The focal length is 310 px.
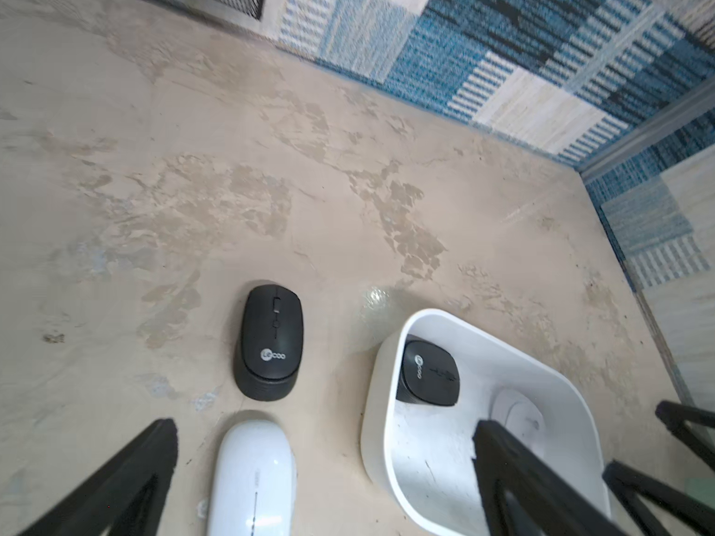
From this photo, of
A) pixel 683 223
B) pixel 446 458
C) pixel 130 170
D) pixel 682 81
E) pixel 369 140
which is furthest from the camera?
pixel 683 223

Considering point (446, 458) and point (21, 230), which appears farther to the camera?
point (446, 458)

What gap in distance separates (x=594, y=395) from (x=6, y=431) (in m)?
0.627

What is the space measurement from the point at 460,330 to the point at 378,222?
0.162m

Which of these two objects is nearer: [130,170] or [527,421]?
[130,170]

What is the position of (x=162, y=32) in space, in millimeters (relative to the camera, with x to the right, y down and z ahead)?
(-249, -283, 370)

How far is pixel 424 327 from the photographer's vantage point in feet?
1.052

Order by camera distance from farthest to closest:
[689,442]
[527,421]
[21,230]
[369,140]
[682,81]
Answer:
[682,81]
[369,140]
[527,421]
[689,442]
[21,230]

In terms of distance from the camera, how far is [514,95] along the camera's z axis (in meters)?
0.599

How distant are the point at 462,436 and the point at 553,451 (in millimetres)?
101

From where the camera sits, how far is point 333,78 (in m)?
0.484

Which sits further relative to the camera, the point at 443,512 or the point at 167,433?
the point at 443,512

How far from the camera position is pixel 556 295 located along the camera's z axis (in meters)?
0.520

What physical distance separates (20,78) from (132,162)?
128 millimetres

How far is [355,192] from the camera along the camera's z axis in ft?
1.348

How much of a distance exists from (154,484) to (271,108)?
0.415m

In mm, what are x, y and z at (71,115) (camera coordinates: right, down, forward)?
(-283, -141, 280)

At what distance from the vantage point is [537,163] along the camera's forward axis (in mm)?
679

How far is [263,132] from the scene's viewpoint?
1.247ft

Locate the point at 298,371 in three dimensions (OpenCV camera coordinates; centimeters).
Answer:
(-5.3, 8.4, 27.0)

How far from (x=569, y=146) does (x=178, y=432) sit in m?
0.851

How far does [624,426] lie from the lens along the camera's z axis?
1.542 feet

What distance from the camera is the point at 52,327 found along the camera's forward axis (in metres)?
0.218
